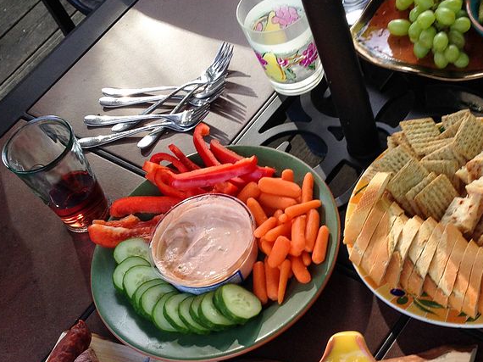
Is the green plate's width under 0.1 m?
No.
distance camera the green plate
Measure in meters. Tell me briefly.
About 1.041 m from the camera.
